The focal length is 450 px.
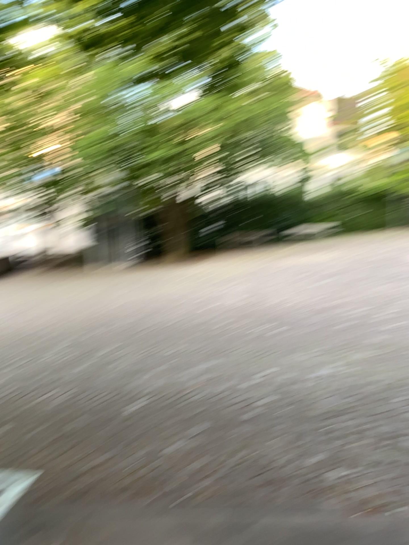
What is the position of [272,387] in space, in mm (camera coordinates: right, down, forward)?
(654, 1133, 4410)

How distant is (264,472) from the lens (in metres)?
2.97

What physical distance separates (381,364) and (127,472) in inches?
112

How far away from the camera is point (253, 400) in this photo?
4160 millimetres

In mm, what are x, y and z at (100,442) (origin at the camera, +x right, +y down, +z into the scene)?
(-838, 1370, 3617)

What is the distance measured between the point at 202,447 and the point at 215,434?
21cm

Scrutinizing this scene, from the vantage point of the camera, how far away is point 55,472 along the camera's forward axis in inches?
125

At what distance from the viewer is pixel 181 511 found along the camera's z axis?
8.38 ft

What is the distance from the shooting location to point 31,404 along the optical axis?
4688 mm

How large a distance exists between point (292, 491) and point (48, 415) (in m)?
2.57

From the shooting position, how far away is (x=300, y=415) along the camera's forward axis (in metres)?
3.77

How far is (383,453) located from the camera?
3.10 m

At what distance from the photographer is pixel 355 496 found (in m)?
2.63

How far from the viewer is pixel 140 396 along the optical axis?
4.57m

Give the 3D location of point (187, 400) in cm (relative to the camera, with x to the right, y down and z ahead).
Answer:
(-17, 123, 432)
